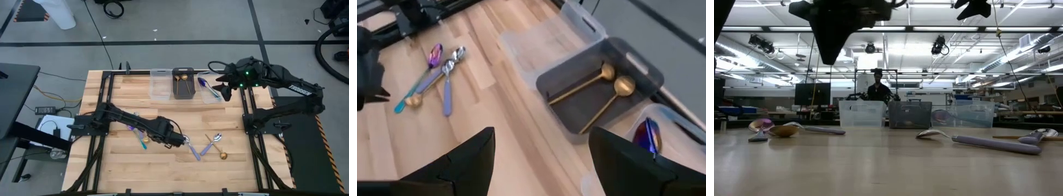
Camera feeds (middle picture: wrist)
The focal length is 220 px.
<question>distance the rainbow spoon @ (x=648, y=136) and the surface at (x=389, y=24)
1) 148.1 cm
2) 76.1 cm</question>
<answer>2)</answer>
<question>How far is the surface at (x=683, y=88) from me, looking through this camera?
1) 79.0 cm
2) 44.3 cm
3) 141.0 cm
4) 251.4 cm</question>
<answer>3)</answer>
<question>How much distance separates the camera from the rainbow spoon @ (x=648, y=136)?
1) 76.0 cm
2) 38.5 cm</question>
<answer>2)</answer>
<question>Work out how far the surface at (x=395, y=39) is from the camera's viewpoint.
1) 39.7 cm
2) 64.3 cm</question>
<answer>2)</answer>
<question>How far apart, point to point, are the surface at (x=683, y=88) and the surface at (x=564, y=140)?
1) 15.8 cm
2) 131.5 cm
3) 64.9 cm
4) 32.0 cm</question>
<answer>2)</answer>
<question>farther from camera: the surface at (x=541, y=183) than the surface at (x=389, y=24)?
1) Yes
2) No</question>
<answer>2)</answer>
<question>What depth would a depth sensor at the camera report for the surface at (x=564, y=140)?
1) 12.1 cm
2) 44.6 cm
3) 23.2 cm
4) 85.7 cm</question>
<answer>2)</answer>
